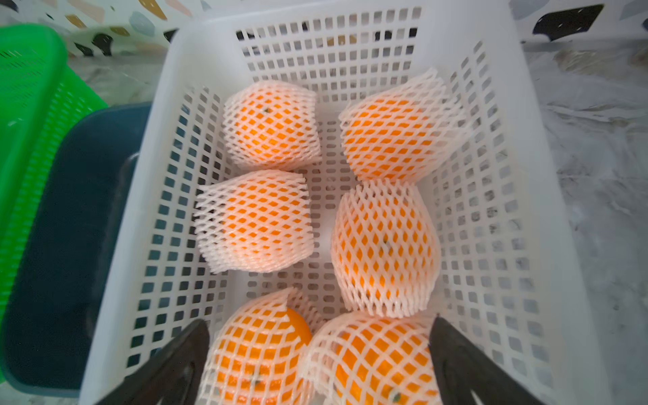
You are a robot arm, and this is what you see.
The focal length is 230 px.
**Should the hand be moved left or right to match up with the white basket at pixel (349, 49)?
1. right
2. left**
1

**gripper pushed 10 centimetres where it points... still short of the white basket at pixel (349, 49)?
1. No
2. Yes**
2

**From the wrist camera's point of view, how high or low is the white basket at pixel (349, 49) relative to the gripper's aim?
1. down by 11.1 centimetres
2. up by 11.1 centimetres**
2

